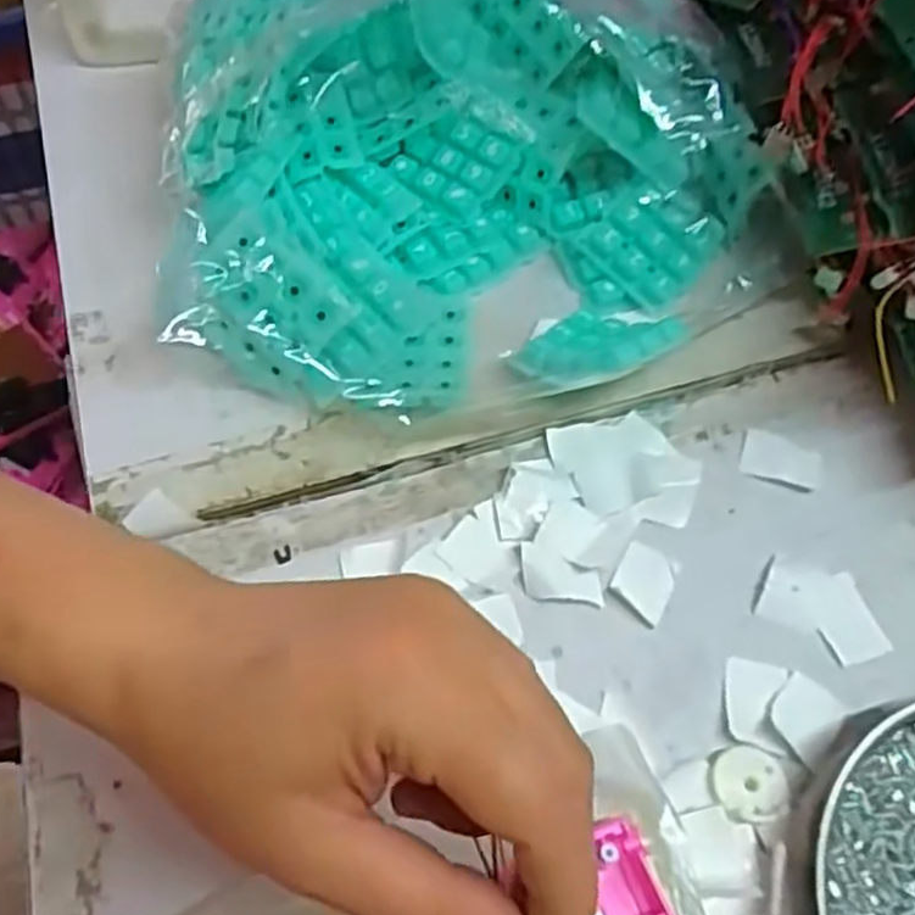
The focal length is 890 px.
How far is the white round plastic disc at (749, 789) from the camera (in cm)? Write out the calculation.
Endpoints: (709, 785), (789, 785)
Real span ≈ 2.6 cm
Apparent span = 789 − 709 = 80 px
Depth = focal length × real span / apparent span = 890 × 2.6 / 80 = 28.9 cm
